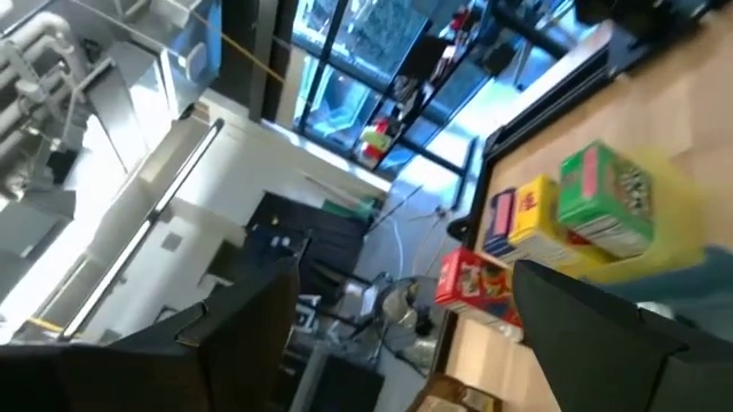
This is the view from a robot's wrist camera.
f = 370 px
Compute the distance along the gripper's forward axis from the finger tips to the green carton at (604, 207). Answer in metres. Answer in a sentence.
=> In the pointing direction, the distance still to close between the jaws and the green carton at (604, 207) is 0.19 metres.
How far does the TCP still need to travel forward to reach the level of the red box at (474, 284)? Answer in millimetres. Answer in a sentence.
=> Counting only the direction the gripper points, the red box at (474, 284) is ahead of the jaw tips by 316 millimetres.
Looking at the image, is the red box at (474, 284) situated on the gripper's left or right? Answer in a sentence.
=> With respect to the fingers, the red box at (474, 284) is located on the right.
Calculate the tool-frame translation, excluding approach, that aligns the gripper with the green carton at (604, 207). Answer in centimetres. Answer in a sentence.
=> Aligning the claw with the green carton at (604, 207) in gripper coordinates takes 18 centimetres to the right and 5 centimetres down.
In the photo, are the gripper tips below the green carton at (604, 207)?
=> Yes.
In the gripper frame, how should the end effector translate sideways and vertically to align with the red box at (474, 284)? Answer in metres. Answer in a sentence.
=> To line the gripper up with the red box at (474, 284) in its own frame, it should move 0.12 metres to the right and 0.20 metres down.
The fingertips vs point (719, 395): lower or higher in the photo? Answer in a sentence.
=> The fingertips are higher in the photo.
